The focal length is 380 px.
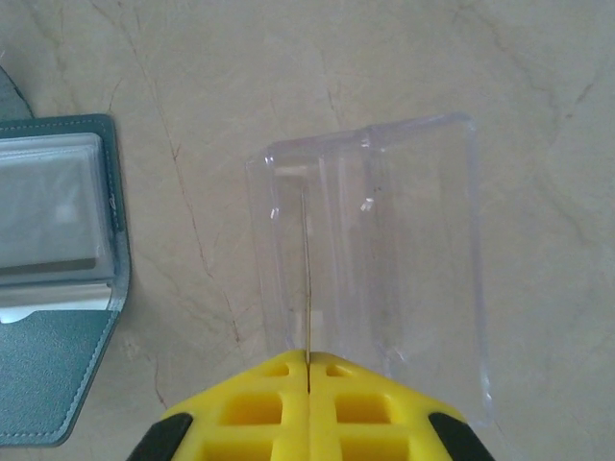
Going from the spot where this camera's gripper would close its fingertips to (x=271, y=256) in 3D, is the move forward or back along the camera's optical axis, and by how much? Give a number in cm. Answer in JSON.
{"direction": "forward", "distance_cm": 9.3}

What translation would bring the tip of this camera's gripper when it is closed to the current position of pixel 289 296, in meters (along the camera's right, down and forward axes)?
(-0.008, -0.003, 0.094)

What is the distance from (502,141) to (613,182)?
0.181 ft

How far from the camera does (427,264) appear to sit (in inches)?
7.15

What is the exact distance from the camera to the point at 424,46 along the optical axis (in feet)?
0.566

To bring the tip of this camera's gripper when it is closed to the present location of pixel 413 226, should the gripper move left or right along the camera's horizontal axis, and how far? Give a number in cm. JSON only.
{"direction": "right", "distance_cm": 5.1}

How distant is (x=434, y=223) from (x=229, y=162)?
10.3cm

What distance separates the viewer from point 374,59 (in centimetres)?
17.4

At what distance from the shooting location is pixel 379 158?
178mm

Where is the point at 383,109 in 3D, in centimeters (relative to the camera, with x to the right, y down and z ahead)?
(3.8, -5.7, 17.6)

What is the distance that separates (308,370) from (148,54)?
0.170 meters

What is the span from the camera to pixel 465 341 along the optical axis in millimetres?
185

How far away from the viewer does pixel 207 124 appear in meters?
0.182

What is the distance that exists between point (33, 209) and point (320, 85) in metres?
0.150

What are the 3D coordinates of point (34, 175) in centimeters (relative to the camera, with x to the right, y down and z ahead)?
(-12.8, -2.7, 17.9)

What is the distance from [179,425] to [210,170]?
0.460ft

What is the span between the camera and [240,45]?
0.177m

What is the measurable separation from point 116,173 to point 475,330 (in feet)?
0.632

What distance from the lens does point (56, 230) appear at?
0.180 m

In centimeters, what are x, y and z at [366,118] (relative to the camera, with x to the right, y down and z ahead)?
(3.0, -5.3, 17.7)

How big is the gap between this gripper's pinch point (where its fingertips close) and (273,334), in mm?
101

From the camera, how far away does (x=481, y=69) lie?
17.2 centimetres
